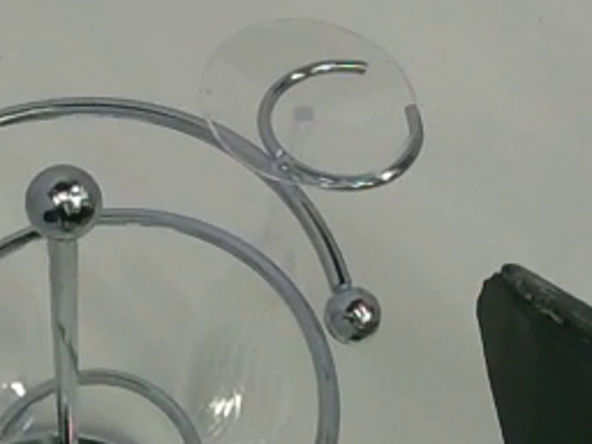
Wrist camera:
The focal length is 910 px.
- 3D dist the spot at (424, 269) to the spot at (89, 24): 27.2 cm
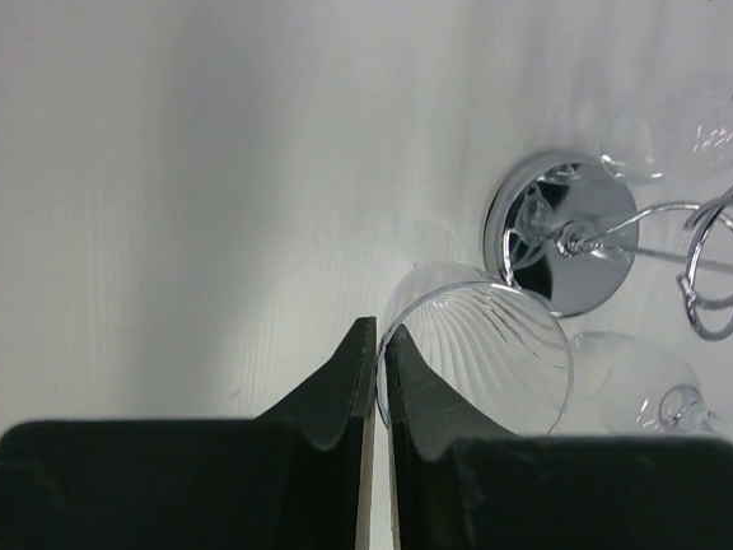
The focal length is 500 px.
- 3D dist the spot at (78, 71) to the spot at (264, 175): 14.0 cm
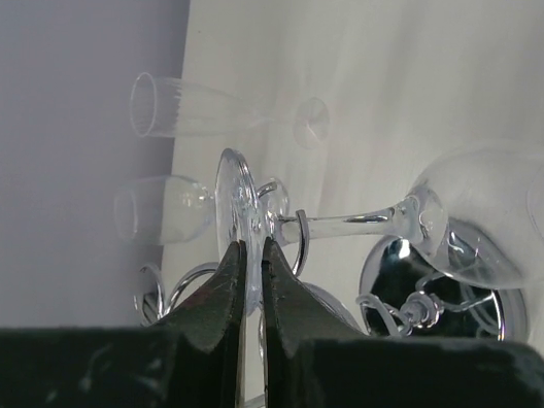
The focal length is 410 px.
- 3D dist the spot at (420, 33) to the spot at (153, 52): 52.3 cm
